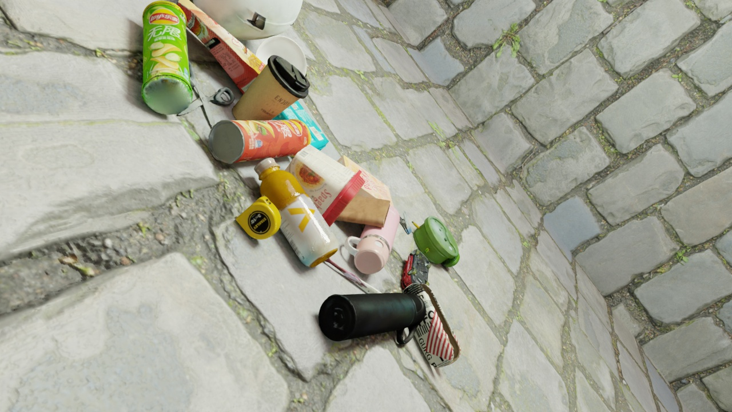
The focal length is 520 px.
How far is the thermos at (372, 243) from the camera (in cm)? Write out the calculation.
Opposite edges: (350, 253), (399, 214)
Actual size across the view ≈ 12.4 cm
Size in the image = √((399 − 350)² + (253 − 214)²) = 63 px
Distance from the camera = focal length × actual size / size in the image = 520 × 12.4 / 63 = 102.3 cm
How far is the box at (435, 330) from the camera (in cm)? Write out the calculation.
Opposite edges: (408, 285), (448, 365)
Actual size across the view ≈ 16.9 cm
Size in the image = √((448 − 408)² + (365 − 285)²) = 89 px
Distance from the camera = focal length × actual size / size in the image = 520 × 16.9 / 89 = 98.7 cm
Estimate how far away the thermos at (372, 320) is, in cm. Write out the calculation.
Opposite edges: (317, 318), (425, 315)
Actual size across the view ≈ 17.8 cm
Size in the image = √((425 − 317)² + (318 − 315)²) = 108 px
Distance from the camera = focal length × actual size / size in the image = 520 × 17.8 / 108 = 85.7 cm
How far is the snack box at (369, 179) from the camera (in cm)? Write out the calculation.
Opposite edges: (341, 156), (390, 203)
Actual size across the view ≈ 15.4 cm
Size in the image = √((390 − 341)² + (203 − 156)²) = 68 px
Distance from the camera = focal length × actual size / size in the image = 520 × 15.4 / 68 = 117.8 cm
